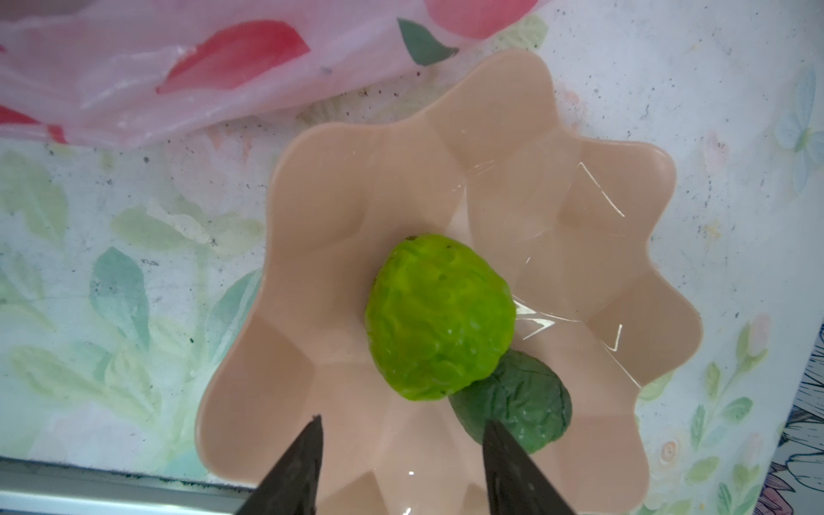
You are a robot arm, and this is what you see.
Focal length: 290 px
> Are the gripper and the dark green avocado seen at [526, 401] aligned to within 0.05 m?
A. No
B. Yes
A.
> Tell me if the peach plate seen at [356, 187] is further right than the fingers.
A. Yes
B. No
B.
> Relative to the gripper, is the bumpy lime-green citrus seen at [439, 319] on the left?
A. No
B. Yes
A.
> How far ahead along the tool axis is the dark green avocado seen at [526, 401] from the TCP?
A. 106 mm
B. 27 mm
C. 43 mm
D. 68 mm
C.
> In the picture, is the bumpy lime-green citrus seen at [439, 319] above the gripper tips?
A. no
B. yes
B.
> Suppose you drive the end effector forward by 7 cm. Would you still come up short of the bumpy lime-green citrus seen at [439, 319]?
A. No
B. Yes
A.
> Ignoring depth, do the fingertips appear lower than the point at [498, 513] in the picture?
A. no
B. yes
A.
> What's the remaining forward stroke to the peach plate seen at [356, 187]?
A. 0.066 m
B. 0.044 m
A.
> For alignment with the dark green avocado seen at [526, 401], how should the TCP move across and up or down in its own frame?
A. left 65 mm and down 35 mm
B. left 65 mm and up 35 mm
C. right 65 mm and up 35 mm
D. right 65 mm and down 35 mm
D.
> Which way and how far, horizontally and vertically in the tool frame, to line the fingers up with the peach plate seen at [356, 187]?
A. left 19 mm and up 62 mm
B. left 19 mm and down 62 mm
A.
